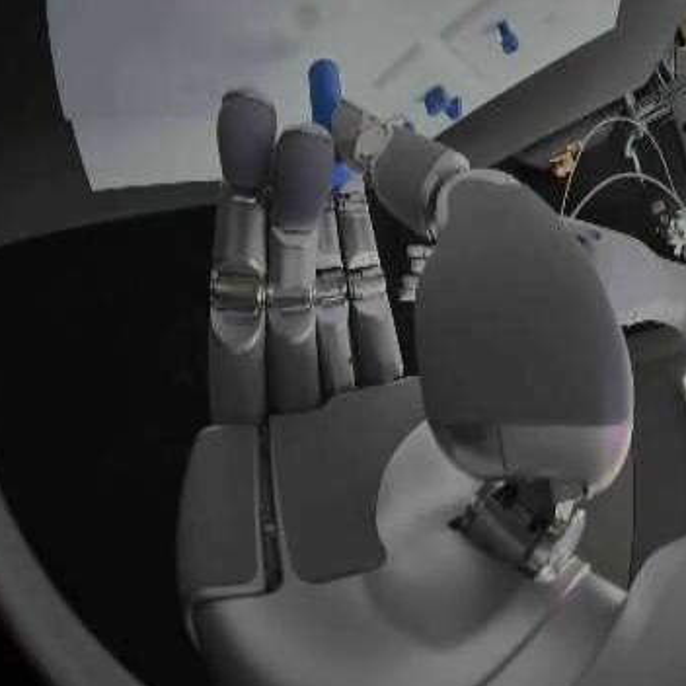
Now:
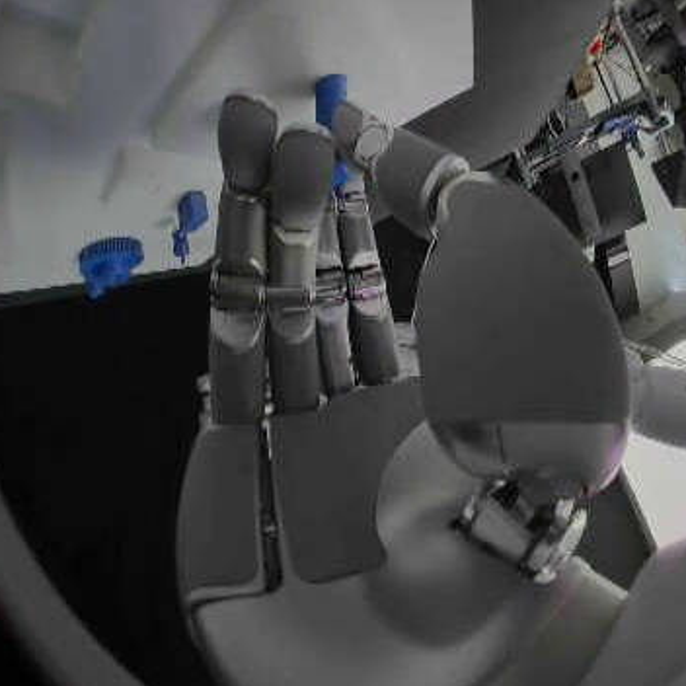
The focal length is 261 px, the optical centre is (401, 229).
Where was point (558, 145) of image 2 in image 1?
[668, 94]
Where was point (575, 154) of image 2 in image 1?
out of view
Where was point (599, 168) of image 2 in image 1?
out of view
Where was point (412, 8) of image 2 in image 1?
out of view
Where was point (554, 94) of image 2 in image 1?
[665, 40]
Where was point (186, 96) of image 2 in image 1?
[478, 15]
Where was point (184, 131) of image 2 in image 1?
[461, 39]
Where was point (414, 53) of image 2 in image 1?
[587, 6]
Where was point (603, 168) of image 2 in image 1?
out of view
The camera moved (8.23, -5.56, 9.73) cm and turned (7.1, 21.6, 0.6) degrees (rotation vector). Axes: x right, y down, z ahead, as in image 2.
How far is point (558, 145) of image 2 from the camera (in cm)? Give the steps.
Match in image 1: (668, 94)
Lens distortion: too large to triangulate
Depth ≈ 95.4 cm
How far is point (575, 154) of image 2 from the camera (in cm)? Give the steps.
Match in image 1: out of view, so can't triangulate
Depth ≈ 97.0 cm
